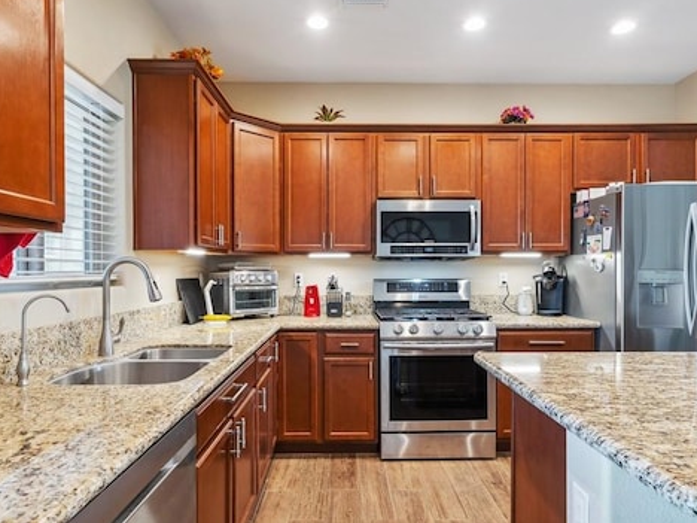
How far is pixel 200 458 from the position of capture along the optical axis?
4.98 feet

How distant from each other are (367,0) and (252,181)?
1.43 meters

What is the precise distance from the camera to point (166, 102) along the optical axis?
249 centimetres

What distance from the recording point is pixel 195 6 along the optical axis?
9.09 ft

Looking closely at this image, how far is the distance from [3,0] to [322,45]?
2.45 m

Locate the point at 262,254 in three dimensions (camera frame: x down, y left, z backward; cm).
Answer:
(-6, 66, -360)

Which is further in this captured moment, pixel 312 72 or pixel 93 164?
pixel 312 72

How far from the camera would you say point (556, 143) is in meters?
3.60

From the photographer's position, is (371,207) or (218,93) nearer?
(218,93)

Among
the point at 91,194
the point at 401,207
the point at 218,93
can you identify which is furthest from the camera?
the point at 401,207

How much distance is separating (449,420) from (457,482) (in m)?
0.42

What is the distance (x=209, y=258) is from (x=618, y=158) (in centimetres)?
330

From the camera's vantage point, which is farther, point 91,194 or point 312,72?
point 312,72

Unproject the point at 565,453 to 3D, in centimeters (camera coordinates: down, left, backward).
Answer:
(55, -62, -132)

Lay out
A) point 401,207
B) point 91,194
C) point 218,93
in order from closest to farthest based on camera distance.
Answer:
point 91,194, point 218,93, point 401,207

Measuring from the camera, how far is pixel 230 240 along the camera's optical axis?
3.23 meters

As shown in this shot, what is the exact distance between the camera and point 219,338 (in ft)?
8.08

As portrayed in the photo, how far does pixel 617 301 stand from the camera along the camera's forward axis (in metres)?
3.02

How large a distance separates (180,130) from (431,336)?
2.04 metres

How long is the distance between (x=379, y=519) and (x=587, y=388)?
5.29ft

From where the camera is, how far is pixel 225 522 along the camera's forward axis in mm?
1839

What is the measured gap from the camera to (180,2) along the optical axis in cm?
272

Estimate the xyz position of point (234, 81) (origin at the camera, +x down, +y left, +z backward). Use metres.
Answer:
(-1.49, 0.94, -3.87)
